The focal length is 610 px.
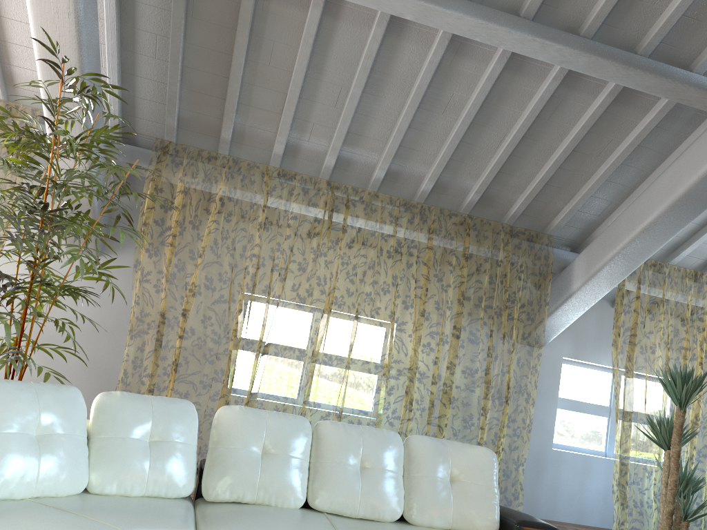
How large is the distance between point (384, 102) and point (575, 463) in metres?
4.12

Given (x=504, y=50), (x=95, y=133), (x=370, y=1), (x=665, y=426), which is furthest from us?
(x=665, y=426)

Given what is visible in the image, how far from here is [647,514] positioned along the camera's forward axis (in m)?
10.1

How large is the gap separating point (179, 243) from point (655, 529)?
9.28m

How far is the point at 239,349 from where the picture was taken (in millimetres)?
9964

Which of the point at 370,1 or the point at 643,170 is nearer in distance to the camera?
the point at 370,1

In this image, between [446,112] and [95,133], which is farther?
[446,112]

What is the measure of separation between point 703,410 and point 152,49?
37.1 feet

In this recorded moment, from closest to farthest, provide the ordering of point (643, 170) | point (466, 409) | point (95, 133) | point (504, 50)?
1. point (95, 133)
2. point (504, 50)
3. point (643, 170)
4. point (466, 409)

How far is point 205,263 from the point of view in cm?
1080

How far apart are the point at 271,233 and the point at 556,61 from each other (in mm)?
7647

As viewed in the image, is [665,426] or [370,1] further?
[665,426]

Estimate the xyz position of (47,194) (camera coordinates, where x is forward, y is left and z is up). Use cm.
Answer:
(340, 170, 39)

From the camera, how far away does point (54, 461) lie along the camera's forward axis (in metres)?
2.33

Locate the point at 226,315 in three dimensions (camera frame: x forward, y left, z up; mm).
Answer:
(10676, 2209, -885)

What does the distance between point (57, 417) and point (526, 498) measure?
16.1 feet

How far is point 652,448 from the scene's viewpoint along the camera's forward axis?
416 inches

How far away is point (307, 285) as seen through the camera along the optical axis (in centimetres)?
1078

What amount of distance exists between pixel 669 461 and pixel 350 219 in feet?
23.4

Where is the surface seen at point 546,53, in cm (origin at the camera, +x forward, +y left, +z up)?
(385, -121, 133)

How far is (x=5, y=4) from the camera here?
408 centimetres

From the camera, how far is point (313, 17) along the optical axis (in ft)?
13.0

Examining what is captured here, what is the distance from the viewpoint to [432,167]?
5.02 m
